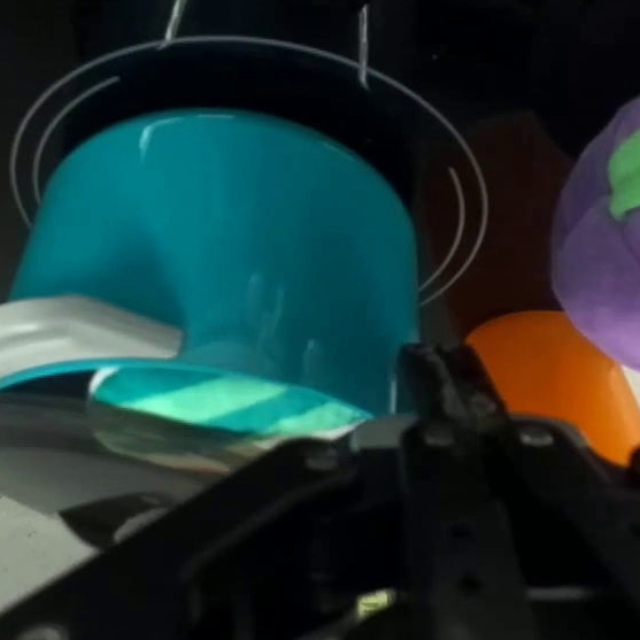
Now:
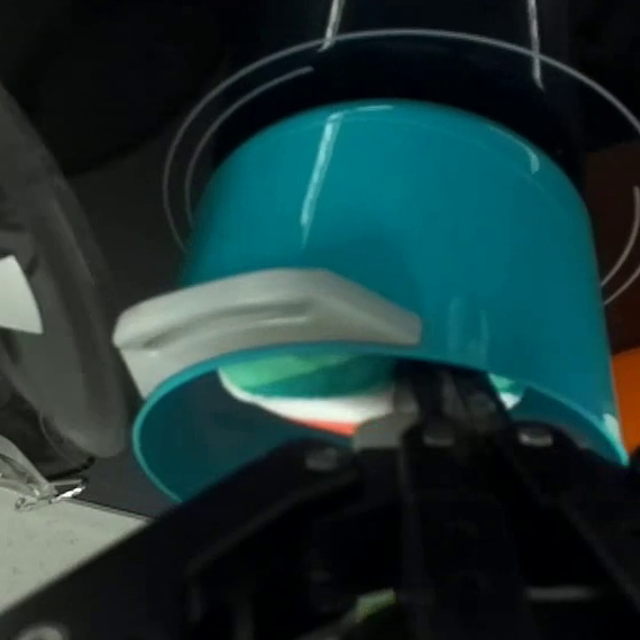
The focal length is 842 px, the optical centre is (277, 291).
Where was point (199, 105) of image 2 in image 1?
[26, 118]
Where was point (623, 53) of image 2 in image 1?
[400, 45]
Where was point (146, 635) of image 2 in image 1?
on the gripper
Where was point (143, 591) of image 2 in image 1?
on the gripper
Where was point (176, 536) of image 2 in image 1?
on the gripper
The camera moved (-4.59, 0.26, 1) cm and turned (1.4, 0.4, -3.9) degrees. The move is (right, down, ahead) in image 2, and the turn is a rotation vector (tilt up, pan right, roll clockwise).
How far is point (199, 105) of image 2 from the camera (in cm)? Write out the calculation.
Match in image 1: (26, 118)
Lens distortion: small
Corrected for the turn = (26, 118) rotated by (-1.4, -0.4, 3.9) degrees = (32, 122)
Shift in x = 32 - 199 = -167 px
Pixels from centre = 32 - 277 = -245 px
Depth = (focal length * move right - pixels from centre * move ahead) / shift = (842 * (-4.59) - (-245) * 1) / (-167) = (-3864.78 - (-245)) / (-167) = -3619.78 / (-167) = 21.7 cm
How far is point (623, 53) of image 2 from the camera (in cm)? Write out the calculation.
Match in image 1: (400, 45)
Lens distortion: small
Corrected for the turn = (400, 45) rotated by (-1.4, -0.4, 3.9) degrees = (409, 76)
Shift in x = 409 - 623 = -214 px
Pixels from centre = 409 - 277 = 132 px
Depth = (focal length * move right - pixels from centre * move ahead) / shift = (842 * (-4.59) - 132 * 1) / (-214) = (-3864.78 - 132) / (-214) = -3996.78 / (-214) = 18.7 cm
